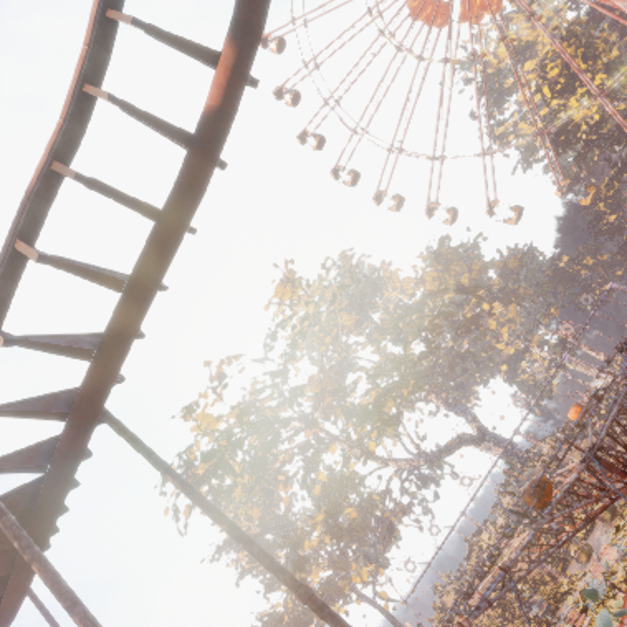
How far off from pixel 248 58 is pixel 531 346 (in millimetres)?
73230

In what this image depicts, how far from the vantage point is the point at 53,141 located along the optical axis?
16.9ft

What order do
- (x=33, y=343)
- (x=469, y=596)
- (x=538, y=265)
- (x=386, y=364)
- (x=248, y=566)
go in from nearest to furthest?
(x=33, y=343) → (x=469, y=596) → (x=386, y=364) → (x=248, y=566) → (x=538, y=265)

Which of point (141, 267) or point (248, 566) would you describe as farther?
point (248, 566)

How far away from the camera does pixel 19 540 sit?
5.00 meters

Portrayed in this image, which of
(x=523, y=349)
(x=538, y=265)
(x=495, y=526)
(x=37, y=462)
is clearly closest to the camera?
(x=37, y=462)

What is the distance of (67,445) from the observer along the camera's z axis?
6205mm

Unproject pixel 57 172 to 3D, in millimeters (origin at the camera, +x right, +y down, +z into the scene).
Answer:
(-2667, -1438, 5248)

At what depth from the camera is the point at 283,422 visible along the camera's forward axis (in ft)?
134

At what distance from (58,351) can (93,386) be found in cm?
59

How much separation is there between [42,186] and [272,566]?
4890 mm

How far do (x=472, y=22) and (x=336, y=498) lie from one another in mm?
52215

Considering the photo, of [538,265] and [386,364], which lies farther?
[538,265]

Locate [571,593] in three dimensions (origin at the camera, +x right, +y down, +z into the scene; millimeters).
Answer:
(12693, 14134, 27646)

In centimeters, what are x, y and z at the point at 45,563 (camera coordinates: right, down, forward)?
(-269, 250, 487)

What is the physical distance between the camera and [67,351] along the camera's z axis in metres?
5.70

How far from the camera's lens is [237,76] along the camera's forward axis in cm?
564

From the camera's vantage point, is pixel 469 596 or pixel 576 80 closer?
pixel 469 596

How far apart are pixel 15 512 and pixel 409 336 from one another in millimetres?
37904

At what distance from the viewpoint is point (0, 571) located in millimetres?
7471

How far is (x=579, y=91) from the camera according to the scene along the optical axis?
2093 inches

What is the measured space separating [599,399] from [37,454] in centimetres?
812

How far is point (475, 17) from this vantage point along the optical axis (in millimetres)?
46711
